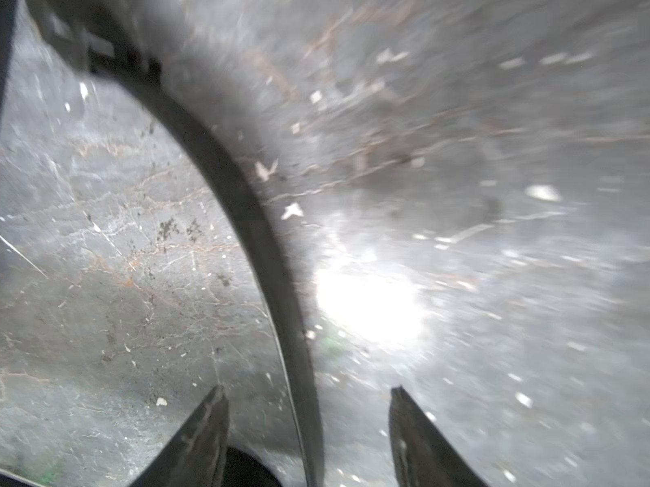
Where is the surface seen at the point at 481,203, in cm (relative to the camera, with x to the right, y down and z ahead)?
(6.9, -1.7, 12.4)

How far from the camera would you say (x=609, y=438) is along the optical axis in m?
0.148

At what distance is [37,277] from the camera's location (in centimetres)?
20.3

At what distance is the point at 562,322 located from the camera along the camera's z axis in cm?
13.3

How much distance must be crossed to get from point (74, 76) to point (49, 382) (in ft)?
0.867

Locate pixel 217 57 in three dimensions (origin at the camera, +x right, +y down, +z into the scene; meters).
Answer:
(-0.050, -0.081, 0.126)

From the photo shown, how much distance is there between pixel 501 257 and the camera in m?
0.130

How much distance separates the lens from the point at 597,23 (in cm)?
9.8

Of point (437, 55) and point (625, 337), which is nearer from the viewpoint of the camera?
point (437, 55)

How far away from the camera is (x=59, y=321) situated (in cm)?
21.5

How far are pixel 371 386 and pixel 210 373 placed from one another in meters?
0.116

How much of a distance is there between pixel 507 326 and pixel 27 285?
1.104 ft

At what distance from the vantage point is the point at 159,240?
0.548ft

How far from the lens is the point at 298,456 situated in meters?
0.205

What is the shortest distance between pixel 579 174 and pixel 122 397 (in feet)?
1.104

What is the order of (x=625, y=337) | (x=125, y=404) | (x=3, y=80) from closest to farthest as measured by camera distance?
(x=625, y=337) → (x=3, y=80) → (x=125, y=404)

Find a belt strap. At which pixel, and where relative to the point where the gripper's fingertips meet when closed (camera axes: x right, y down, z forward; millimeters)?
(266, 235), offset (-29, -55, 54)
